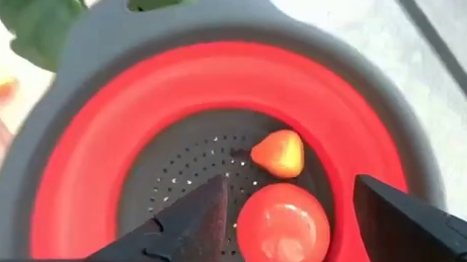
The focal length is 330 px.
- distance from fingertips to the red round fruit at pixel x=284, y=230: 81 mm.
